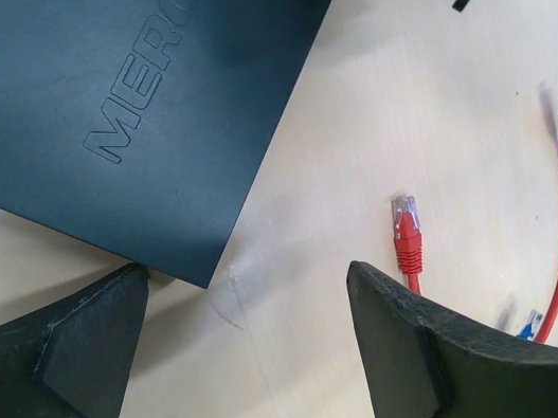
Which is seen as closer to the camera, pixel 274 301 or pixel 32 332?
pixel 32 332

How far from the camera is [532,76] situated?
30.9cm

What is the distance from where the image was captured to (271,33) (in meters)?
0.146

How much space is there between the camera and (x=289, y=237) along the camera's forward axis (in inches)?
7.42

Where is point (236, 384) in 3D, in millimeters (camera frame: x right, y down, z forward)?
(-18, 76, 176)

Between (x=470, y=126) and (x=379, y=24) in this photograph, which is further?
(x=470, y=126)

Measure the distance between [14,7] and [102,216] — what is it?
57mm

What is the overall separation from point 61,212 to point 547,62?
353 millimetres

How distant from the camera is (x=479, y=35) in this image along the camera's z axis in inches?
10.44

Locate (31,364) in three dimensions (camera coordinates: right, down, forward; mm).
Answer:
(-46, 29, 73)

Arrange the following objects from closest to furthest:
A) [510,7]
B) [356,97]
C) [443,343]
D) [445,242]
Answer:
[443,343], [356,97], [445,242], [510,7]

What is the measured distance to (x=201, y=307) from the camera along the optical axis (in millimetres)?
165

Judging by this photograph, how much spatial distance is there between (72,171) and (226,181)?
0.048 metres

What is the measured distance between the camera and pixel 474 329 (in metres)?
0.084

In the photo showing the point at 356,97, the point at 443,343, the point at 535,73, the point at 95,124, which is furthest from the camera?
the point at 535,73

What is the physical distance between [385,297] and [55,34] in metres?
0.111

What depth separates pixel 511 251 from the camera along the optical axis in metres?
0.309

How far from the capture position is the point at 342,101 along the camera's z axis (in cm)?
20.2

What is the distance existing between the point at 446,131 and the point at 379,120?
0.194 feet

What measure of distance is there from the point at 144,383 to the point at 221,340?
3.5cm

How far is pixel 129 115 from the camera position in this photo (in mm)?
121

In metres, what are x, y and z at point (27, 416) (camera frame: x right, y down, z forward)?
(-0.046, 0.038, 0.071)

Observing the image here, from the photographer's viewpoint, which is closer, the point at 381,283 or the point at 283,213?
the point at 381,283
